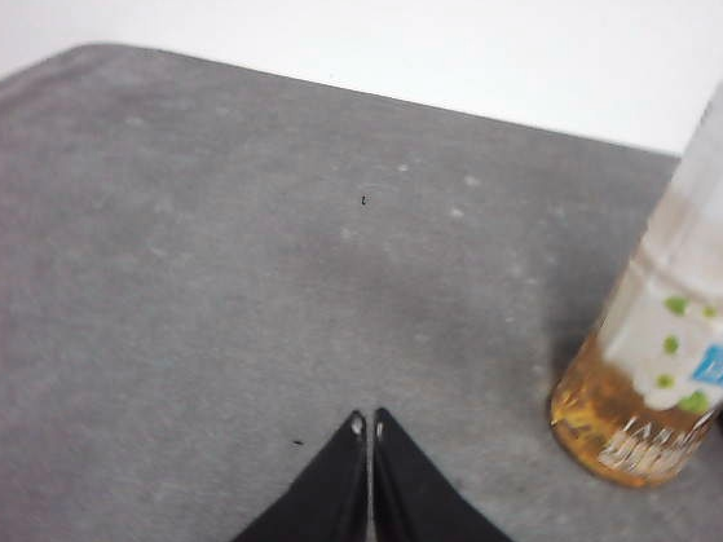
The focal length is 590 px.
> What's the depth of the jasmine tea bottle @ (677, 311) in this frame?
22.2 cm.
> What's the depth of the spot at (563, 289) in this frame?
40.1 cm.
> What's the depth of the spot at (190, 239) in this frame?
37.6 cm.
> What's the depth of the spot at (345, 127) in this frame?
59.1 cm.
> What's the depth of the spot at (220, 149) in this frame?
49.6 cm.
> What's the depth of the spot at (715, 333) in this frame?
21.7 cm.
